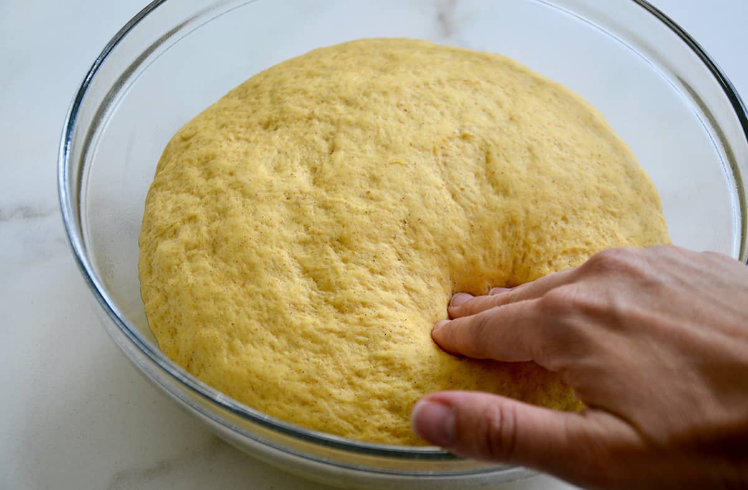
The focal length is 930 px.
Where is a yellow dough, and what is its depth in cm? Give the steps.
Location: (374, 225)
Opposite edges: (146, 304), (621, 143)
Span in pixels = sqrt((621 - 146)^2 + (304 - 143)^2) = 502 px
Physical span: about 20.0 cm
Depth = focal length * physical span / span in pixels = 930 * 20.0 / 502 = 37.1 cm
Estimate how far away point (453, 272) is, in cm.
37.0
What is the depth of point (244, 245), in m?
0.356
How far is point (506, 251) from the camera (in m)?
0.374
